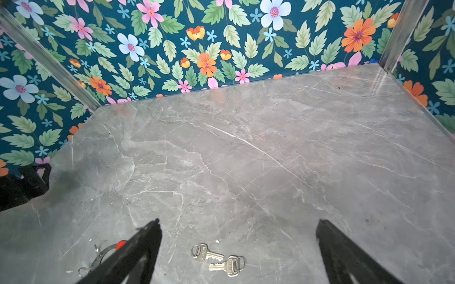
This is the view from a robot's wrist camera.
sideways offset the key seen at (229, 266) vs gripper
I need it in cm. Format: JSON Positive means left.

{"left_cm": 1.2}

Along the approach direction, how far must the gripper still advance to reach the key seen at (229, 266) in cm? Format: JSON

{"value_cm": 8.0}

Using the camera on my hand, how far up or down is the key seen at (229, 266) from where I point in cm? Format: JSON Count down as positive.

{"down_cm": 20.6}

